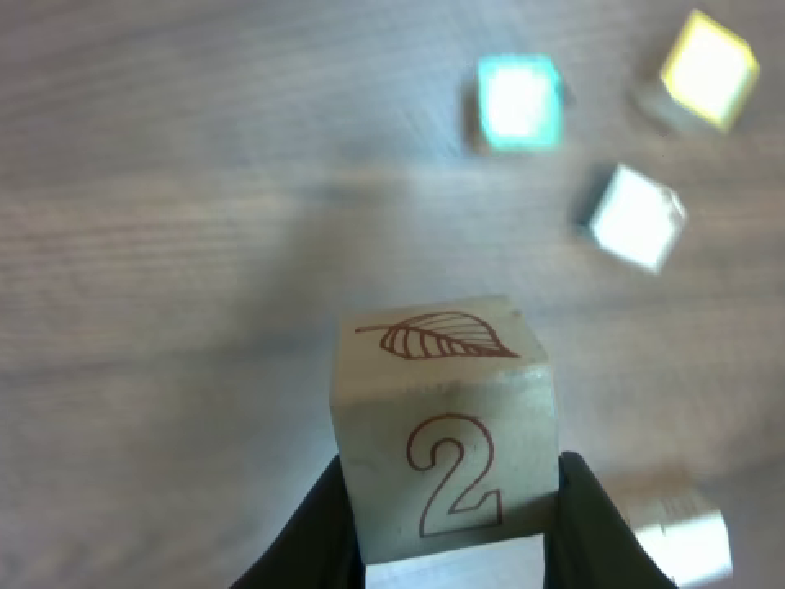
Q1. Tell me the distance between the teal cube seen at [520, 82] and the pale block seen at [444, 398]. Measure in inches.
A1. 6.4 in

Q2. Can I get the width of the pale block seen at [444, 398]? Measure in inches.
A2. 1.2 in

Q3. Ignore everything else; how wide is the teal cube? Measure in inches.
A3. 1.3 in

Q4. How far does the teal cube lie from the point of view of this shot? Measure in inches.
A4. 8.0 in

